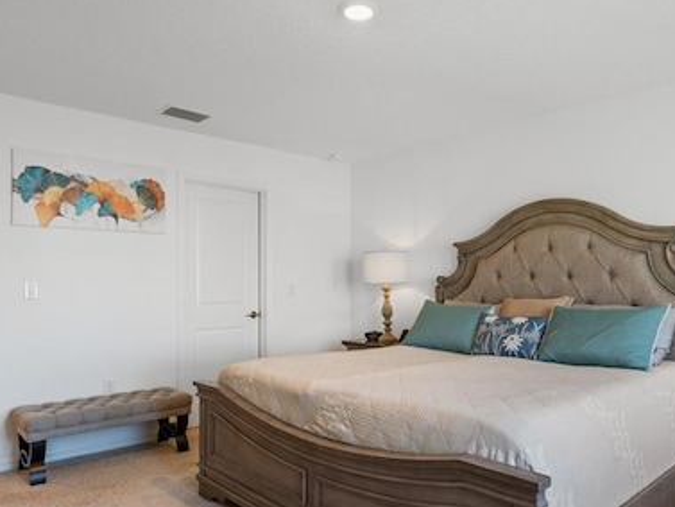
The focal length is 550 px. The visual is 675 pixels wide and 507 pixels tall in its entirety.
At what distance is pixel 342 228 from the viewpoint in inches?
215

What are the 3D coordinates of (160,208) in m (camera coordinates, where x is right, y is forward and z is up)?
(-1.35, 4.26, 0.33)

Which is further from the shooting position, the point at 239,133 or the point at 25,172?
the point at 239,133

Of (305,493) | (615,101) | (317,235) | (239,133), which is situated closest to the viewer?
(305,493)

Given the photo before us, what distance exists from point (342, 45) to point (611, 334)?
205cm

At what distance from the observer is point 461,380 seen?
2337mm

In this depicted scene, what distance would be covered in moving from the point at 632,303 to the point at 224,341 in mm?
3129

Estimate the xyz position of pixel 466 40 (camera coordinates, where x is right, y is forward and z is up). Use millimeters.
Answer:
(652, 2794, 1065)

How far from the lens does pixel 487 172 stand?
4.27 m

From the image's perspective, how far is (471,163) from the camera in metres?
4.38

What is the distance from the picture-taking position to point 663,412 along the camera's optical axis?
2.35m

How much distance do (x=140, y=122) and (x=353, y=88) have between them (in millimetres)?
1728

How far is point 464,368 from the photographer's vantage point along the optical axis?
2706 mm

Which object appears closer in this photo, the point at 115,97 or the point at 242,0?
the point at 242,0

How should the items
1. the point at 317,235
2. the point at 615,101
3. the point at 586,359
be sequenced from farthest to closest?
1. the point at 317,235
2. the point at 615,101
3. the point at 586,359

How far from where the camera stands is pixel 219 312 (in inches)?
183

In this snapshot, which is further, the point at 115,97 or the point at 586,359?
the point at 115,97

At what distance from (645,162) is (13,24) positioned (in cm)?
356

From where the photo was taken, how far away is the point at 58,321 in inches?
149

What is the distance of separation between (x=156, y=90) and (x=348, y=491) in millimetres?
2712

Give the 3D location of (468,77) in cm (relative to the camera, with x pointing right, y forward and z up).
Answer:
(78, 328, 103)

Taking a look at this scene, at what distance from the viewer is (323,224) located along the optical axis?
17.4ft

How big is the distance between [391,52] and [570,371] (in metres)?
1.87
